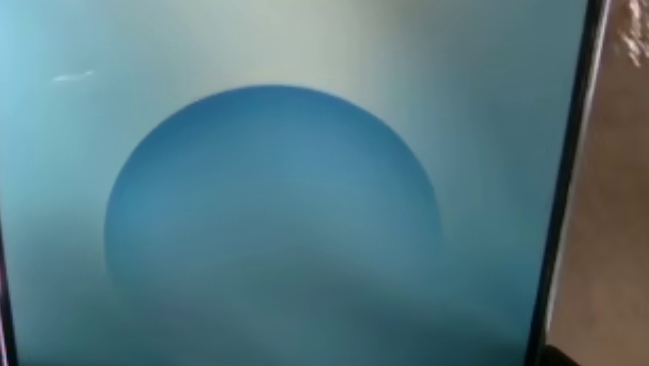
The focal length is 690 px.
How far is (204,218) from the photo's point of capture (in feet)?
0.269

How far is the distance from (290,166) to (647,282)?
8.2 centimetres

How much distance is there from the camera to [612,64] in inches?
4.31

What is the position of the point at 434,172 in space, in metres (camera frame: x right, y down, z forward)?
(0.013, -0.001, 0.082)

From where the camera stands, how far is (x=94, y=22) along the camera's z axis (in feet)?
0.235

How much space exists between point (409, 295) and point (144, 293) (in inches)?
1.30

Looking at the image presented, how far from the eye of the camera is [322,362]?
91 mm

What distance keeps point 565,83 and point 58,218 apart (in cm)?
6.1

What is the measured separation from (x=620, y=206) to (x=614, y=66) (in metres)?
0.026

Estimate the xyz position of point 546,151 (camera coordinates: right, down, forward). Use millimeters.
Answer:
(26, -4, 82)

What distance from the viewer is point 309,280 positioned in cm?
8.6

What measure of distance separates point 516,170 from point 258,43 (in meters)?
0.034

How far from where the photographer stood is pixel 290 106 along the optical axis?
78 mm

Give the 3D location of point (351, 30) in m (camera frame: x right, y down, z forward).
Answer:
(0.003, -0.017, 0.075)

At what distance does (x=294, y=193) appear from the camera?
0.268ft

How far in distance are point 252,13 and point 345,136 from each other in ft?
0.058

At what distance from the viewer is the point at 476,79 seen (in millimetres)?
78

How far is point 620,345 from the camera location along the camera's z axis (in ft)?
0.446
